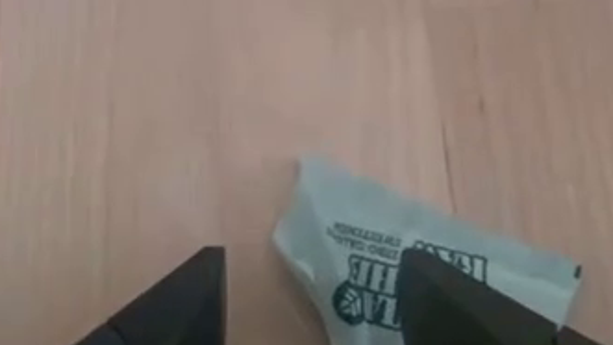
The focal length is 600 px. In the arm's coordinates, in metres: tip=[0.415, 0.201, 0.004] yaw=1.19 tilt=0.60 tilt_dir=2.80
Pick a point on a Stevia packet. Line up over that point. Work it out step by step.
Stevia packet: pixel (369, 264)
Spot straight below the gripper: (315, 290)
Error right in the picture ≈ 0.011 m
Error up in the picture ≈ 0.005 m
Picture right, in the arm's axes = (cos(yaw), sin(yaw)) = (cos(1.19), sin(1.19)) = (0.372, 0.928)
Picture up, in the arm's axes = (-sin(yaw), cos(yaw)) = (-0.928, 0.372)
Move = error right × picture right + error up × picture up = 0.011 × (0.372, 0.928) + 0.005 × (-0.928, 0.372) = (-0.001, 0.012) m
New position = tip + move = (0.415, 0.201) + (-0.001, 0.012) = (0.414, 0.213) m
Distance to move = √((-0.001)² + 0.012²) = 0.012 m
Lined up to begin with (within 0.02 m)? 0.012 < 0.02, so yes
